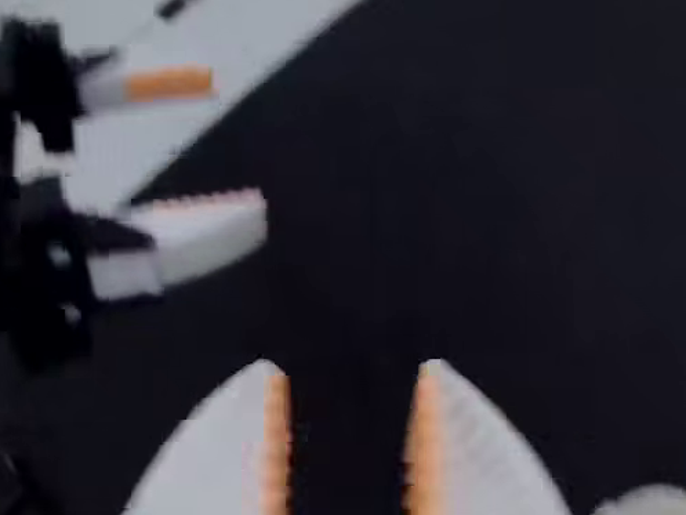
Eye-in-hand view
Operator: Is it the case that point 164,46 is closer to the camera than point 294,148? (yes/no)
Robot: no
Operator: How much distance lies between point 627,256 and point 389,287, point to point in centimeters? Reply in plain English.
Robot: roughly 12.8 cm
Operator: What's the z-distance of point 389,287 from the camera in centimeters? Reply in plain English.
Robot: It's roughly 40.6 cm from the lens.
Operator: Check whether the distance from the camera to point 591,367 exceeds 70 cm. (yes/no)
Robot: no
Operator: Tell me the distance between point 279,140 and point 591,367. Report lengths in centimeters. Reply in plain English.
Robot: Straight line: 28.6 cm.
